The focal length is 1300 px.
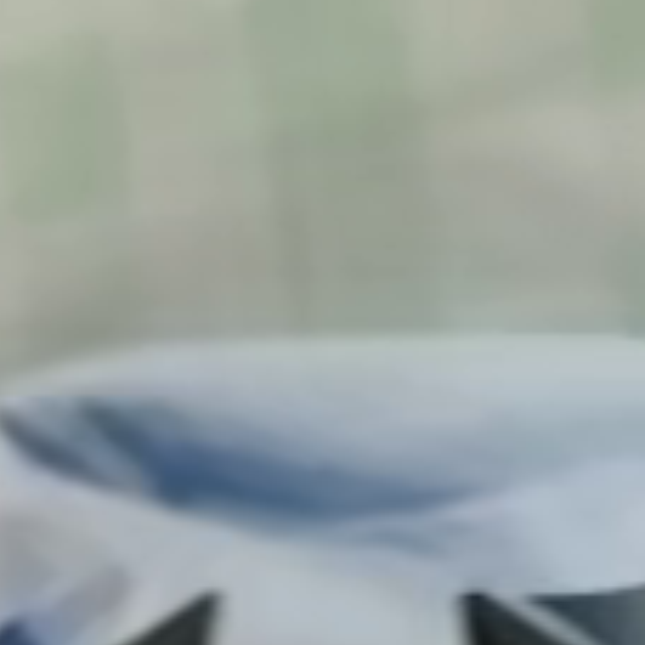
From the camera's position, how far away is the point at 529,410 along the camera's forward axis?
0.261 m

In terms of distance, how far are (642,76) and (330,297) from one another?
8.8 cm

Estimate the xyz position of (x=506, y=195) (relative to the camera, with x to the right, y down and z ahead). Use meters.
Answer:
(0.041, -0.028, 0.290)

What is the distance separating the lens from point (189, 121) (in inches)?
12.95

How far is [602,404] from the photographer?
258 millimetres

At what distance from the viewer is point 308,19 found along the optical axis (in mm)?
310

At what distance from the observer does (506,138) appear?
28.9cm

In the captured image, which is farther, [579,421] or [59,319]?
[59,319]

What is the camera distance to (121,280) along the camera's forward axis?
0.343 metres

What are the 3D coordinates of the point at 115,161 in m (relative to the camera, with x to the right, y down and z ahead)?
(-0.054, -0.042, 0.341)

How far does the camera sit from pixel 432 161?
0.298 meters

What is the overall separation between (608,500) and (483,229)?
70 mm

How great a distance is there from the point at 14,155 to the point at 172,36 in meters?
0.060

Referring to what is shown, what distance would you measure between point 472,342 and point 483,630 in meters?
0.119

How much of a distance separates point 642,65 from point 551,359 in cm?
6.5

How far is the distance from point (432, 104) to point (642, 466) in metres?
0.096

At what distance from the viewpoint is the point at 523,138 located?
0.287 m

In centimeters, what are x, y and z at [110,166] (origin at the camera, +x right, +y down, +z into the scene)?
(-5.6, -4.1, 34.2)

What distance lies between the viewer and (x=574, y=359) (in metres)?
0.266
